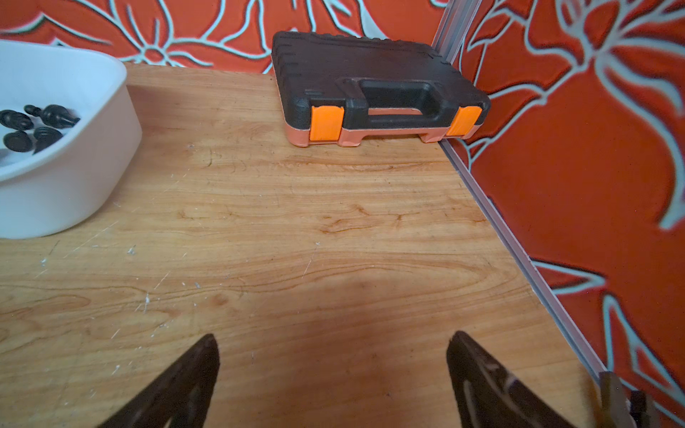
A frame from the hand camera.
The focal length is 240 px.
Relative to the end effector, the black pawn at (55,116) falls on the left.
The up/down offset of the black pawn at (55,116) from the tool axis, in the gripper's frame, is 0.058 metres up.
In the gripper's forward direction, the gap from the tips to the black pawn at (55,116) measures 0.182 metres.
